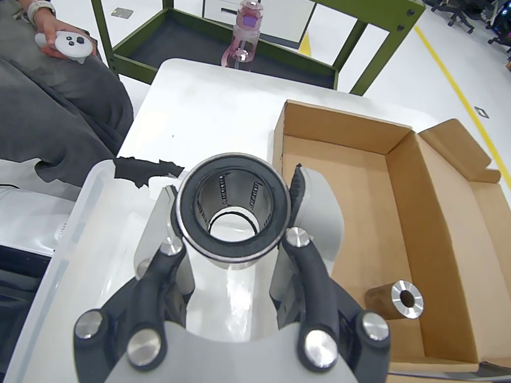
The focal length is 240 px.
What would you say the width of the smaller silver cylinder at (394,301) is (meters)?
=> Approx. 0.04 m
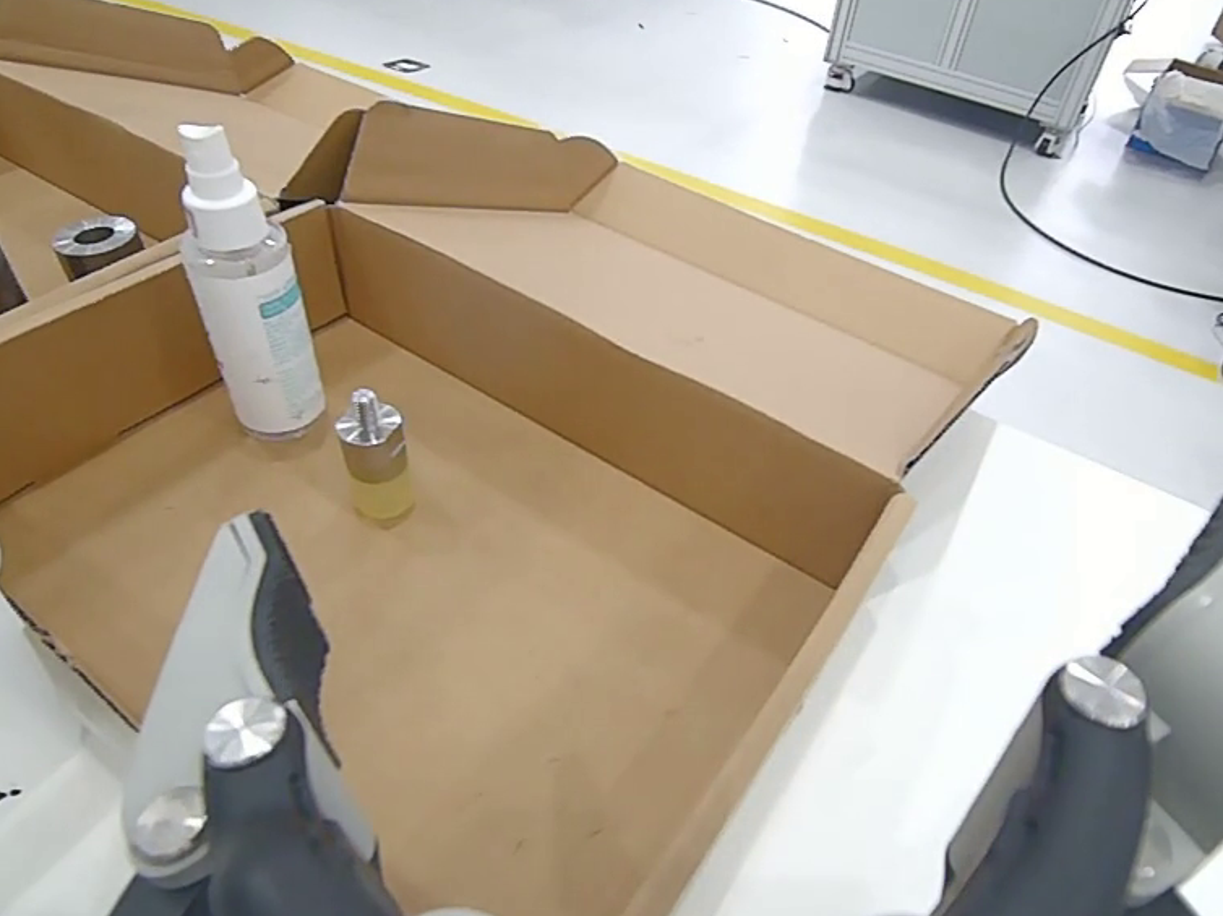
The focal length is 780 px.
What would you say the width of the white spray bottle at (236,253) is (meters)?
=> Approx. 0.04 m
